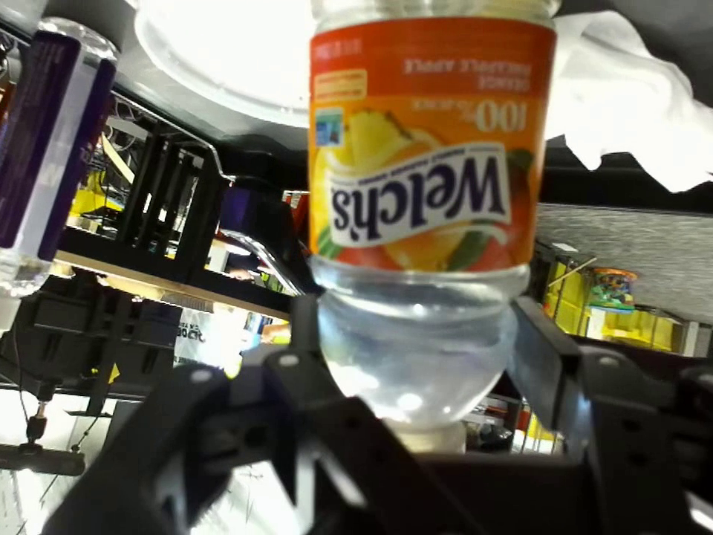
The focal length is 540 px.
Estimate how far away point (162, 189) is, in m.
3.417
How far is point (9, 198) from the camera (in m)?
0.297
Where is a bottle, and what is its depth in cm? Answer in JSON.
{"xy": [430, 67], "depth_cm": 11.8}
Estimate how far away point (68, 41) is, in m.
0.307
